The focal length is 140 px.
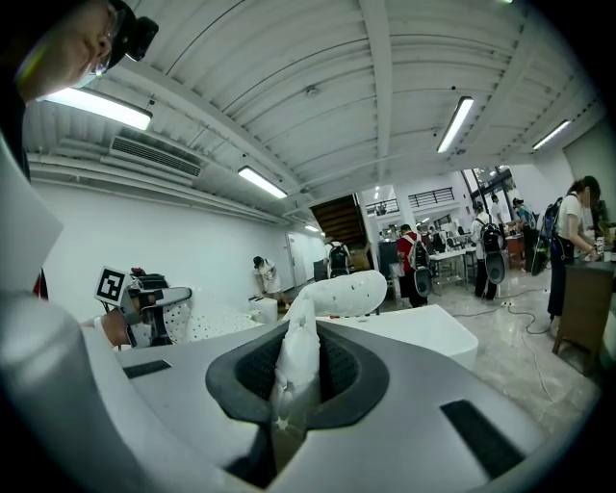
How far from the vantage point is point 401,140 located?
74.09 inches

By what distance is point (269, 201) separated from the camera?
11.739 ft

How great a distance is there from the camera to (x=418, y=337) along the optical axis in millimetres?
738

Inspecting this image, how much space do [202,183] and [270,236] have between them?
7.819ft

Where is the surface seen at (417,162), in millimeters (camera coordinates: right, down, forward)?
(2442, -1852, 2497)

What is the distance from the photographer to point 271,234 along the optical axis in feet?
14.083

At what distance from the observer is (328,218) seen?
14.210 ft

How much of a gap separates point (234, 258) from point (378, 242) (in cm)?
339.0

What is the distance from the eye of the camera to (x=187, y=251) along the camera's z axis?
201.7 cm

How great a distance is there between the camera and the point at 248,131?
146.3 cm

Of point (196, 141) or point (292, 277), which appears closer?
point (196, 141)

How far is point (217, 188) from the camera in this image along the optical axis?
96.17 inches

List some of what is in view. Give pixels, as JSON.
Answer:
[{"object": "mat", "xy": [295, 362]}]

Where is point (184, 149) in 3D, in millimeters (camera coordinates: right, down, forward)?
(-1456, -1145, 1230)

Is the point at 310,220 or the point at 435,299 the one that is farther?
the point at 310,220

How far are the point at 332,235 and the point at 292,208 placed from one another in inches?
65.81

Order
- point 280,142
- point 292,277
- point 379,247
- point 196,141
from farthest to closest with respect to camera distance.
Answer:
point 292,277 → point 379,247 → point 280,142 → point 196,141

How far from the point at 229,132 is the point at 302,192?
5.335 feet
